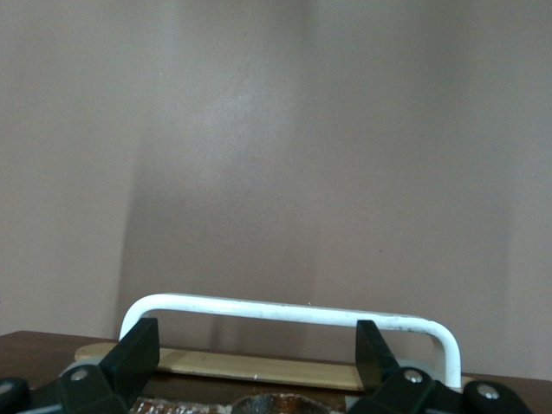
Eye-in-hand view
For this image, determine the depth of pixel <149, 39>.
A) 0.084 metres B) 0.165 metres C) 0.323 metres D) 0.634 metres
C
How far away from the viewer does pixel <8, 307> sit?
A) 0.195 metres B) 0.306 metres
B
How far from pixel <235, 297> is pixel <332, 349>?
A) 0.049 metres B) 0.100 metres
B
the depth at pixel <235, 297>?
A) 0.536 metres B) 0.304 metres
B
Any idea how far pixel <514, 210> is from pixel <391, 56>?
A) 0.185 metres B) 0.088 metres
A
